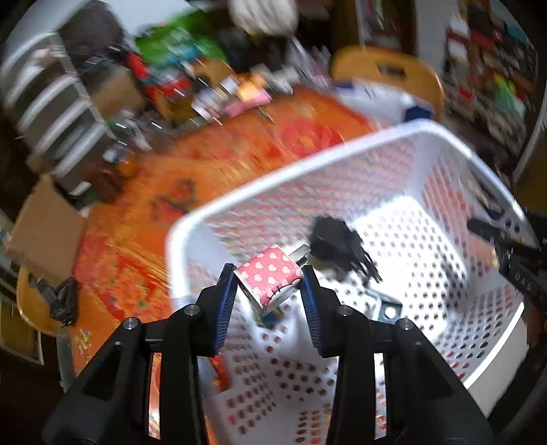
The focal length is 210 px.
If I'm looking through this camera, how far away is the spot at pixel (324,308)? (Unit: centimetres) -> ~8 centimetres
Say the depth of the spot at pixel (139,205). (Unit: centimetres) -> ~42 centimetres
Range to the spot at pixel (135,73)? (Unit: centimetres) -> ~70 centimetres
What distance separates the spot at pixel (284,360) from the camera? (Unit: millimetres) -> ~186 millimetres
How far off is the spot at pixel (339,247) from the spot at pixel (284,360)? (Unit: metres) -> ~0.13 metres
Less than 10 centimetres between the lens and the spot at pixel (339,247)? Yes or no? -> no
